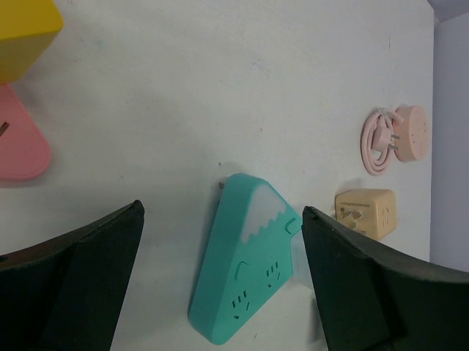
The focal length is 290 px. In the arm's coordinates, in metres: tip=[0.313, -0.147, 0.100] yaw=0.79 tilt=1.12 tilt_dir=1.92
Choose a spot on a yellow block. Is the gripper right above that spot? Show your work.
Yellow block: at (31, 23)
Spot straight below the gripper: (149, 205)
Error right in the picture ≈ -0.085 m
Error up in the picture ≈ 0.066 m
Picture right, in the arm's axes = (cos(yaw), sin(yaw)) = (cos(0.79), sin(0.79)) = (0.704, 0.710)
Picture up, in the arm's axes = (-sin(yaw), cos(yaw)) = (-0.710, 0.704)
Move = error right × picture right + error up × picture up = -0.085 × (0.704, 0.710) + 0.066 × (-0.710, 0.704) = (-0.107, -0.014) m
Target = tip + move = (0.313, -0.147) + (-0.107, -0.014) = (0.206, -0.161) m
Distance to move = √((-0.107)² + (-0.014)²) = 0.108 m
Lined up (within 0.02 m)? 0.108 ≥ 0.02, so no
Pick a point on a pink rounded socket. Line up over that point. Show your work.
Pink rounded socket: at (25, 149)
Spot straight below the gripper: (149, 205)
Error right in the picture ≈ -0.080 m
Error up in the picture ≈ 0.030 m
Picture right, in the arm's axes = (cos(yaw), sin(yaw)) = (cos(0.79), sin(0.79)) = (0.704, 0.710)
Picture up, in the arm's axes = (-sin(yaw), cos(yaw)) = (-0.710, 0.704)
Move = error right × picture right + error up × picture up = -0.080 × (0.704, 0.710) + 0.030 × (-0.710, 0.704) = (-0.078, -0.036) m
Target = tip + move = (0.313, -0.147) + (-0.078, -0.036) = (0.235, -0.183) m
Distance to move = √((-0.078)² + (-0.036)²) = 0.086 m
Lined up before the move (within 0.02 m)? 0.086 ≥ 0.02, so no
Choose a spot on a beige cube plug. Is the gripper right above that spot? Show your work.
Beige cube plug: at (367, 211)
Spot straight below the gripper: (149, 205)
Error right in the picture ≈ 0.259 m
Error up in the picture ≈ -0.008 m
Picture right, in the arm's axes = (cos(yaw), sin(yaw)) = (cos(0.79), sin(0.79)) = (0.704, 0.710)
Picture up, in the arm's axes = (-sin(yaw), cos(yaw)) = (-0.710, 0.704)
Move = error right × picture right + error up × picture up = 0.259 × (0.704, 0.710) + (-0.008) × (-0.710, 0.704) = (0.188, 0.178) m
Target = tip + move = (0.313, -0.147) + (0.188, 0.178) = (0.501, 0.031) m
Distance to move = √(0.188² + 0.178²) = 0.259 m
Lined up (within 0.02 m)? 0.259 ≥ 0.02, so no
